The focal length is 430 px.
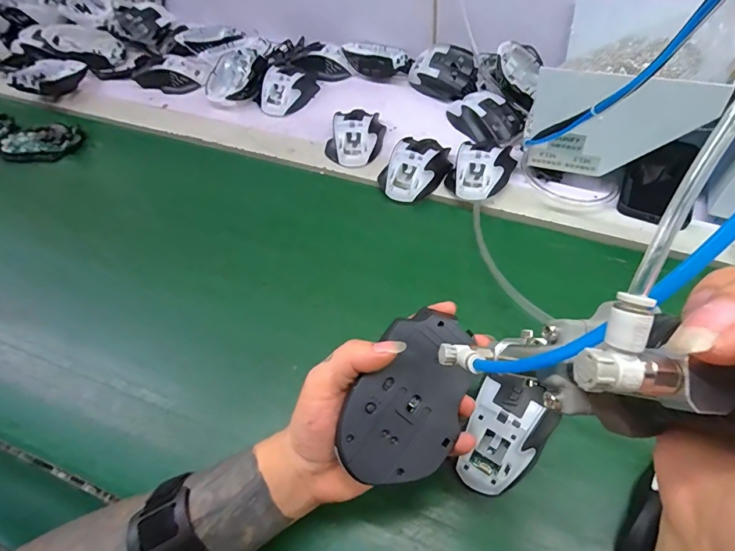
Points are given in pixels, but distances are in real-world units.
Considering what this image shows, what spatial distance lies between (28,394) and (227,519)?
0.28 meters

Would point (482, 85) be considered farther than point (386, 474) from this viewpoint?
Yes

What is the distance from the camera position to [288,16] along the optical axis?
91.5 cm

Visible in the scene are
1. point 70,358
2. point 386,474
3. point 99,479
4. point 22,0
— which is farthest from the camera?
point 22,0

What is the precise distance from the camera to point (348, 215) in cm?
54.3

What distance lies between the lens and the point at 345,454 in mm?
257

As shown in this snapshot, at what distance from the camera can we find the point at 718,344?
0.270 ft

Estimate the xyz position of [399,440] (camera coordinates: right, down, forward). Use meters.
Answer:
(0.021, 0.104, 0.268)

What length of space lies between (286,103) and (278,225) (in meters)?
0.24

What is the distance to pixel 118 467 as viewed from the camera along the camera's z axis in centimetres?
38.5

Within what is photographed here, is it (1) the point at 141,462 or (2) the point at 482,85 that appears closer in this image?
(1) the point at 141,462

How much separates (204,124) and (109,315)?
340 mm

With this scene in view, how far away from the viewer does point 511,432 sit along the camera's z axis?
325mm

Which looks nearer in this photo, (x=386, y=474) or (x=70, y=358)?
(x=386, y=474)

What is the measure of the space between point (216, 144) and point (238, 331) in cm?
31.1

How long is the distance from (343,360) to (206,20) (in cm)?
86.5

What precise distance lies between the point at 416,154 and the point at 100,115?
0.53 m

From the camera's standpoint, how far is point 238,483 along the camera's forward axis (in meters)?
0.28

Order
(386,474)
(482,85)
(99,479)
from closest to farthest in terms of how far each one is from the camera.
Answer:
(386,474), (99,479), (482,85)

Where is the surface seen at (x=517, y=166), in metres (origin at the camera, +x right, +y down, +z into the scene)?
(0.198, -0.143, 0.543)

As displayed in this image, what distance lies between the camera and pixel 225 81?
0.72 m

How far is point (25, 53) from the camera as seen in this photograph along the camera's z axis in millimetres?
816

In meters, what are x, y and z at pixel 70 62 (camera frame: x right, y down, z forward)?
(-0.496, -0.360, 0.779)
